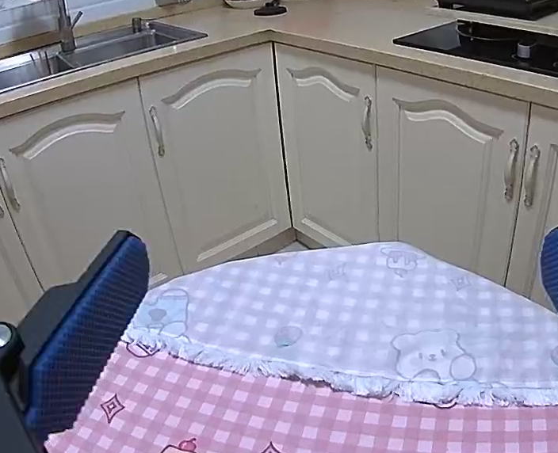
Question: Checking: how far is the spot at pixel x=284, y=451 from the spot at pixel x=32, y=208 in meters? Round it. Just the number.
Answer: 1.0

Question: Range to the spot at pixel x=257, y=13 in meters? Round it. Just the number.
Answer: 1.6

Question: From the camera, how far is the spot at pixel x=204, y=151 in meters? Round it. Just the number.
Answer: 1.4

Question: The spot at pixel x=284, y=451 and the spot at pixel x=275, y=217: how much farther off is the second one in meters? Round it. Just the number.
Answer: 1.3

